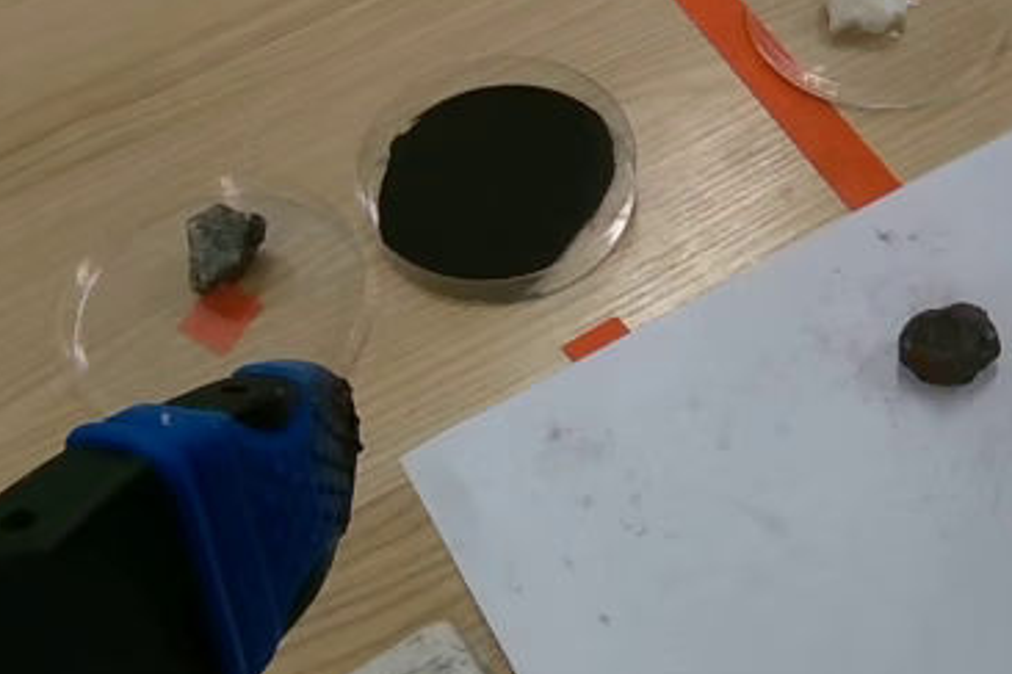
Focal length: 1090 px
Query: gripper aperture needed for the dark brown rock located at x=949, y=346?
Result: 2.9 centimetres
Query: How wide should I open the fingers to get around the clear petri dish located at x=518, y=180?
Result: 9.2 centimetres
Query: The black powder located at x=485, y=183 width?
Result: 7.6 centimetres
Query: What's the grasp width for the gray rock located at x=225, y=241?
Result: 2.0 centimetres
